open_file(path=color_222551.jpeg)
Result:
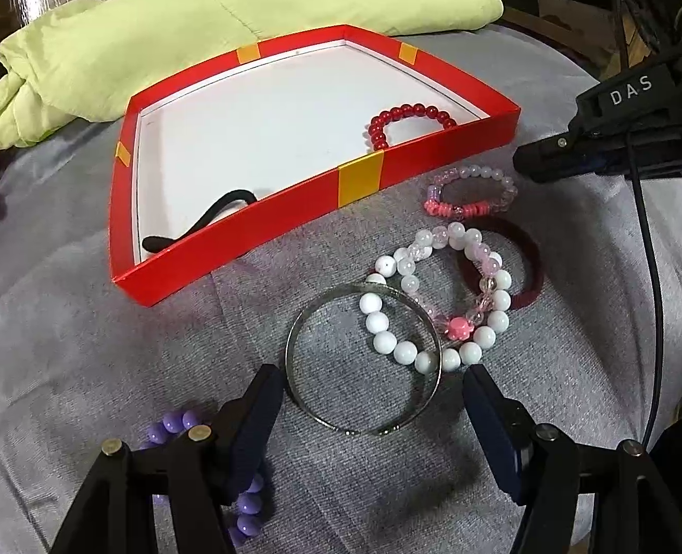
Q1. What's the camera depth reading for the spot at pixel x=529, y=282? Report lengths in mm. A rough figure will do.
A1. Approx. 140mm.

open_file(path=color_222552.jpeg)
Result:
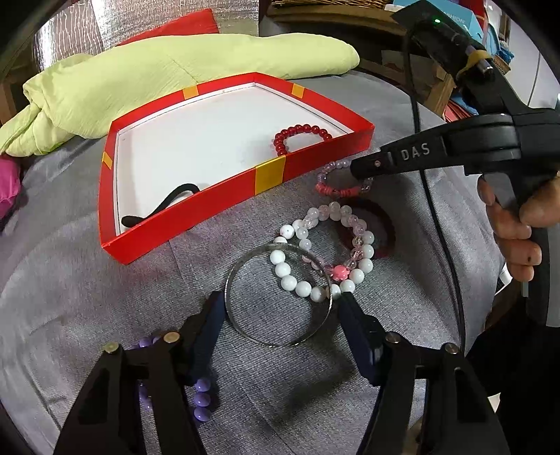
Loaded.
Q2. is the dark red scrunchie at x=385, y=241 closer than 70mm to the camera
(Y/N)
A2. N.

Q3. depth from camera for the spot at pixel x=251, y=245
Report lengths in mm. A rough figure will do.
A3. Approx. 144mm.

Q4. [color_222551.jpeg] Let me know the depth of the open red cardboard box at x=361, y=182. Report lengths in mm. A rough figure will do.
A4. Approx. 162mm.

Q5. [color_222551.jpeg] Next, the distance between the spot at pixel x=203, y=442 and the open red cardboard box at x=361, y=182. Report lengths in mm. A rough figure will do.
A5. Approx. 138mm.

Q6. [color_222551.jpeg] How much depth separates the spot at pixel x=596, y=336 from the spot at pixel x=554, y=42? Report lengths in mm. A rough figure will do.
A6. Approx. 393mm.

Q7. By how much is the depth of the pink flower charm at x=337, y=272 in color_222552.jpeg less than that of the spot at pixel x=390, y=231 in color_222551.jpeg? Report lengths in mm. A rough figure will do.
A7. 32mm.

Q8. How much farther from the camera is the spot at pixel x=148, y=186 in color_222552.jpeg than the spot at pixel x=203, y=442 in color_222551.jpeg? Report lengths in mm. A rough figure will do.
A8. 102mm.

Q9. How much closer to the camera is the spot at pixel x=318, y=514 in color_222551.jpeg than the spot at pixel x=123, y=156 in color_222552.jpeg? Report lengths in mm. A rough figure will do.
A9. 109mm.

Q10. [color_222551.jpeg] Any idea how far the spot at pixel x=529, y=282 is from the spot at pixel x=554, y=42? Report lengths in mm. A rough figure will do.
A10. Approx. 844mm.

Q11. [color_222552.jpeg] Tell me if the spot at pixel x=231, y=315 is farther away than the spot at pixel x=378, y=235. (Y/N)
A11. N.

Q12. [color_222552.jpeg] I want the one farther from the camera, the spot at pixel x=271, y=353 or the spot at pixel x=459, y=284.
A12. The spot at pixel x=459, y=284.

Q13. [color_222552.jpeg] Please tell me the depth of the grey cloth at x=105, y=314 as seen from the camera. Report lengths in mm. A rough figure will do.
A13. Approx. 111mm.

